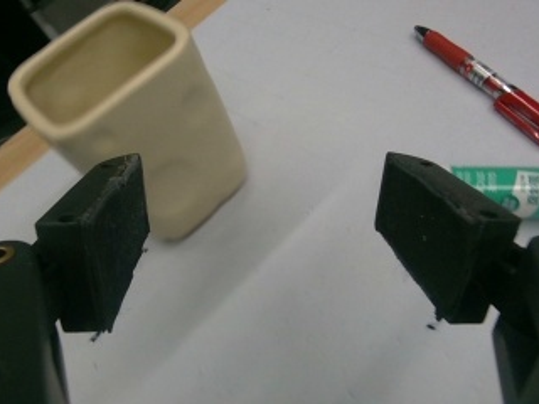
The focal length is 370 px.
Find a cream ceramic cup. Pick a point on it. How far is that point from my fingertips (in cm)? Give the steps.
Where the fingertips would meet: pixel (260, 186), depth ≈ 10.8 cm
Cream ceramic cup: pixel (144, 105), depth ≈ 16.4 cm
Forward = object depth - fingertip depth = 16.4 - 10.8 = 5.6 cm
Right of the fingertips ≈ -5.0 cm
Down from the fingertips ≈ -3.9 cm
Total distance = sqrt(forward^2 + right^2 + down^2) = sqrt(5.6^2 + (-5.0)^2 + (-3.9)^2) = 8.5 cm
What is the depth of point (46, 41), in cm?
140.3
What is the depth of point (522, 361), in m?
0.065
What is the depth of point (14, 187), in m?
0.311
